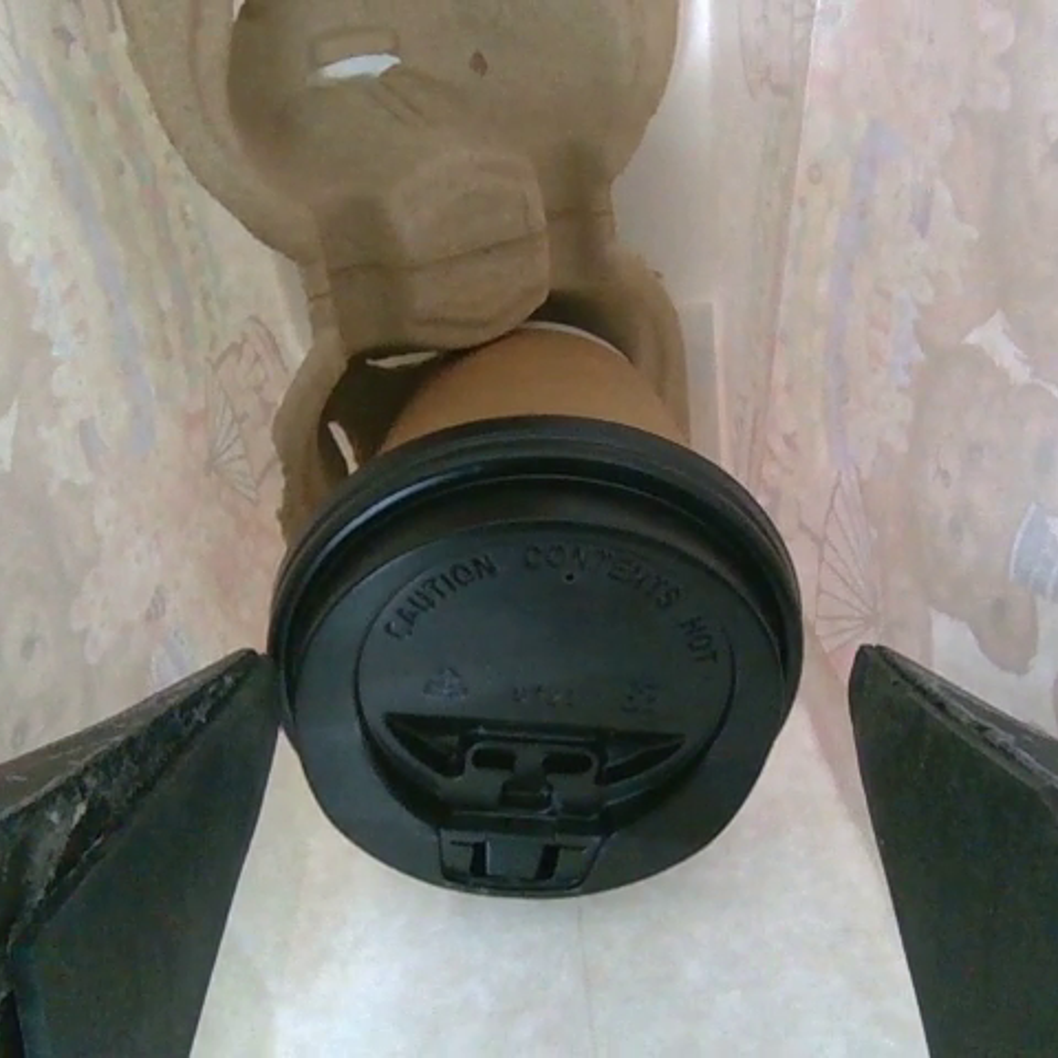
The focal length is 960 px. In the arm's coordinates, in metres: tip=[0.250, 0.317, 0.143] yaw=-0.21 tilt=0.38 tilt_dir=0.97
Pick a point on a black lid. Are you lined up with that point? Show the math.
Black lid: at (534, 640)
Going straight down, the gripper lands at: (566, 666)
Error right in the image ≈ -0.005 m
Error up in the image ≈ 0.008 m
Image right, in the arm's axes = (cos(yaw), sin(yaw)) = (cos(-0.21), sin(-0.21)) = (0.978, -0.208)
Image up, in the arm's axes = (-sin(yaw), cos(yaw)) = (0.208, 0.978)
Move = error right * image right + error up * image up = -0.005 * (0.978, -0.208) + 0.008 * (0.208, 0.978) = (-0.003, 0.009) m
New position = tip + move = (0.250, 0.317) + (-0.003, 0.009) = (0.247, 0.326) m
Length of the move = sqrt((-0.003)^2 + 0.009^2) = 0.009 m
Lined up (within 0.02 m)? 0.009 < 0.02, so yes
